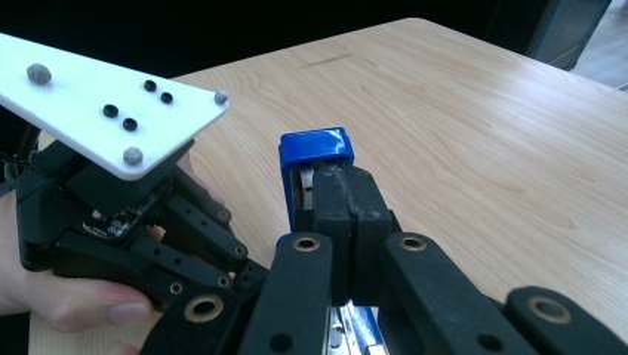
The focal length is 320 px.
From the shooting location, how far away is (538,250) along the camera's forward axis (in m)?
0.224

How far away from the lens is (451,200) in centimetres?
26.0

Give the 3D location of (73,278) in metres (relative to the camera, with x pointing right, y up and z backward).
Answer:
(-0.099, -0.042, -0.132)

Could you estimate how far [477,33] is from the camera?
1.180 meters

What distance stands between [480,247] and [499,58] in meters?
0.345

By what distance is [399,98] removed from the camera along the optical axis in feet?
1.243

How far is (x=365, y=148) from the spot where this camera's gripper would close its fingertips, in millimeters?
206

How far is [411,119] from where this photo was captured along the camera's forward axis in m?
0.346

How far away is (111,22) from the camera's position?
0.599 m

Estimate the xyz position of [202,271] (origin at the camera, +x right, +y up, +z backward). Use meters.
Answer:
(-0.051, -0.044, -0.149)

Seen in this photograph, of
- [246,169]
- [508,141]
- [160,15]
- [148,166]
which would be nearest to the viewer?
[148,166]

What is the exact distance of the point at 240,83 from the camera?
415 mm

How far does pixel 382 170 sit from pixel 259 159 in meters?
0.114

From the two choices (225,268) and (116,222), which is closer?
(116,222)

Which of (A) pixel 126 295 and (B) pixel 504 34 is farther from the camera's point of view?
(B) pixel 504 34

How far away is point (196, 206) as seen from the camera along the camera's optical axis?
0.555 feet

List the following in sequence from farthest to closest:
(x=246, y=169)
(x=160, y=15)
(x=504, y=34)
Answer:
1. (x=504, y=34)
2. (x=160, y=15)
3. (x=246, y=169)

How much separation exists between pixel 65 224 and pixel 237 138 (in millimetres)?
213

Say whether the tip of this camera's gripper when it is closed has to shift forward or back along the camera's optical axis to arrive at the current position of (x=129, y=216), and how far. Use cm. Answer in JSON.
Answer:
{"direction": "forward", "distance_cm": 2.6}

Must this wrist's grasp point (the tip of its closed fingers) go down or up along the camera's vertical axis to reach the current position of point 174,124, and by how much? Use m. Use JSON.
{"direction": "up", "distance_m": 0.025}

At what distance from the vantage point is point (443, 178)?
0.917 ft

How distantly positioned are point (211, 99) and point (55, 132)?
0.056 metres

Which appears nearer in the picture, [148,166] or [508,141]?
[148,166]

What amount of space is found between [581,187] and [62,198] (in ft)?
1.160

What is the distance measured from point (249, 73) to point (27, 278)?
1.164 feet

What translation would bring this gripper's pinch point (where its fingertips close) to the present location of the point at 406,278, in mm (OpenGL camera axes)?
(8, -12, 53)

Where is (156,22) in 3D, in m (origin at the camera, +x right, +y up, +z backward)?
(-0.314, 0.309, -0.640)
